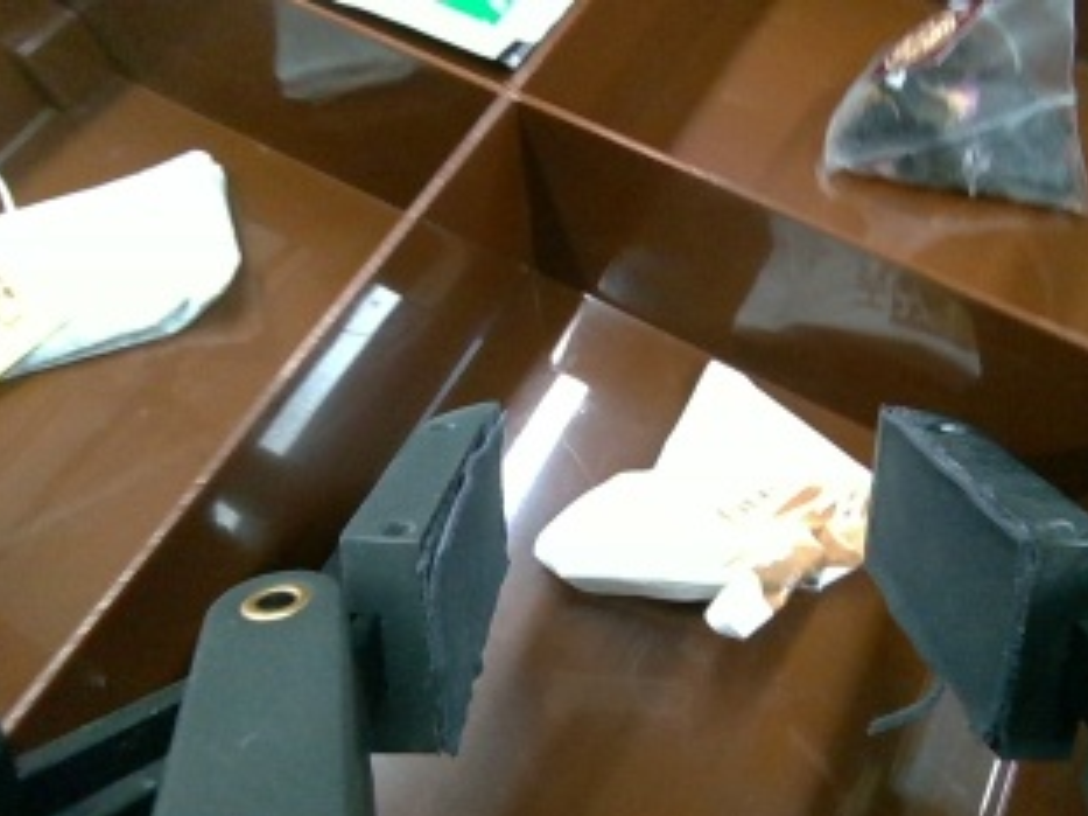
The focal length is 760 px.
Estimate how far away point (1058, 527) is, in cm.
6.8
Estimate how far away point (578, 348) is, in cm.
15.8
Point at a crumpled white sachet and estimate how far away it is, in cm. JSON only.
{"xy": [715, 509], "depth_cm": 13.2}
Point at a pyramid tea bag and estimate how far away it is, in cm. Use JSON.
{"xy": [970, 92], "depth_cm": 16.0}
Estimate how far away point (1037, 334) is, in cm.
11.1
